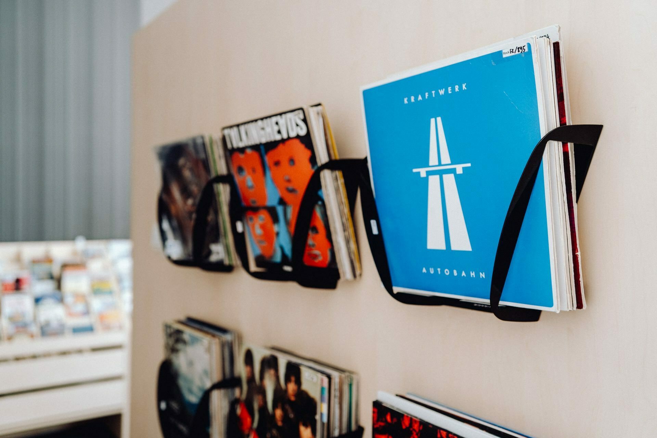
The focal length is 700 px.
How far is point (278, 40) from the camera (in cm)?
156.7
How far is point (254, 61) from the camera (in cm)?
164.1
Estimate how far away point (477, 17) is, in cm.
113.3
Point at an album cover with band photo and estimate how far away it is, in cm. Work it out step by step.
Pixel: (277, 188)
Opposite edges: (262, 118), (290, 268)
Size in the image = √((290 − 262)² + (268 − 118)²) = 153 px
Physical size ≈ 31.0 cm
Distance = focal length × physical size / size in the image = 700 × 31.0 / 153 = 141.8 cm
